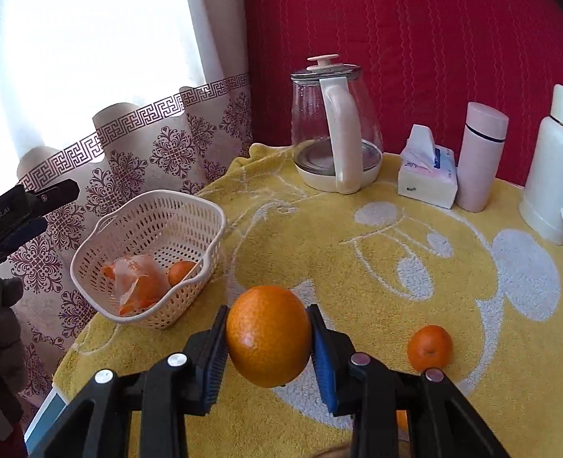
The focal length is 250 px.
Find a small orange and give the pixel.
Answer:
(181, 272)

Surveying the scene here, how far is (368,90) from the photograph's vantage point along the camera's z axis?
25.77 inches

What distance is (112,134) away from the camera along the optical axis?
0.472 metres

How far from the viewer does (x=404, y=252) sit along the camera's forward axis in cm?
25.9

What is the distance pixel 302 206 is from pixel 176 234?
18.1 centimetres

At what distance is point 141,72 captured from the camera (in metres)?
0.471

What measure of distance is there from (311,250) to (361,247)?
0.057 m

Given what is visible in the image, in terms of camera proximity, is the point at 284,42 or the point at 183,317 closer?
the point at 183,317

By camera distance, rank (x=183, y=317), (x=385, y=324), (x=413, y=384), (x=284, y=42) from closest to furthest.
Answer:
(x=413, y=384), (x=385, y=324), (x=183, y=317), (x=284, y=42)

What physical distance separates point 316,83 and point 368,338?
1.014 ft

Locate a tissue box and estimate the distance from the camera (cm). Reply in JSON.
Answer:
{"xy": [427, 175], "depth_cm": 31.0}

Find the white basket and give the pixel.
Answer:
(212, 227)

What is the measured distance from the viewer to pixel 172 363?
67 millimetres

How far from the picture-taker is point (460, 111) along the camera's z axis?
1.763ft

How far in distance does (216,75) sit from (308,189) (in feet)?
1.680

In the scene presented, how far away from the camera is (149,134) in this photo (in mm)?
536

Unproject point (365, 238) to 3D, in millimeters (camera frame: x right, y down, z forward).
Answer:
(99, 10, 285)

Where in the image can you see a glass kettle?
(332, 133)

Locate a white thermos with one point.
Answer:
(561,162)

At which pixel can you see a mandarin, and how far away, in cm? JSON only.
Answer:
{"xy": [429, 348], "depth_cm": 15.2}

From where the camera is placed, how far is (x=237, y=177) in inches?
16.65

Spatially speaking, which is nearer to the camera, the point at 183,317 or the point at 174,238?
the point at 183,317

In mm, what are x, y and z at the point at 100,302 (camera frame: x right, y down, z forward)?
(-187, 73, 203)
